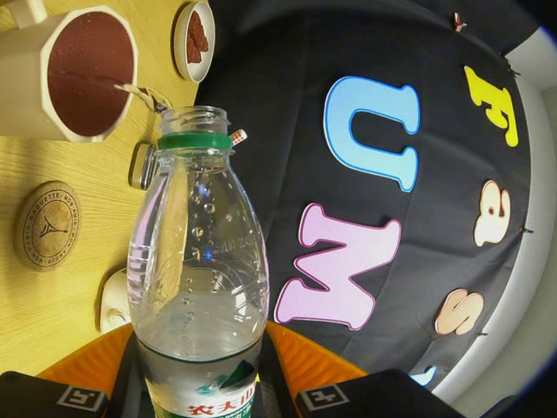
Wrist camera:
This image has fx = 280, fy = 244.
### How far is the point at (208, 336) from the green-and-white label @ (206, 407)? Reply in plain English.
A string stretched from the point at (208, 336) to the green-and-white label @ (206, 407) would measure 4.7 cm.

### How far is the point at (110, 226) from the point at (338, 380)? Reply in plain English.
A string stretched from the point at (110, 226) to the point at (338, 380) would measure 34.0 cm.

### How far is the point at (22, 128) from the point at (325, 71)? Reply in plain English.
A string stretched from the point at (22, 128) to the point at (325, 71) would measure 77.2 cm.

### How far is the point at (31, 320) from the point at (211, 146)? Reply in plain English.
A string stretched from the point at (31, 320) to the point at (211, 146) would measure 26.6 cm.

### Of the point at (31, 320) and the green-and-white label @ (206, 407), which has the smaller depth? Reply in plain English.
Comparing the point at (31, 320) with the green-and-white label @ (206, 407), the nearer to the camera is the green-and-white label @ (206, 407).

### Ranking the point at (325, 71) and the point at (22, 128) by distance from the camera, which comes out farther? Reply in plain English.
Of the point at (325, 71) and the point at (22, 128), the one farther from the camera is the point at (325, 71).

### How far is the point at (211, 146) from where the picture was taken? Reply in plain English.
The depth of the point at (211, 146) is 9.8 cm.

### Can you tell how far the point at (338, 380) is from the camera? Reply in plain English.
The point at (338, 380) has a depth from the camera of 8.6 cm.

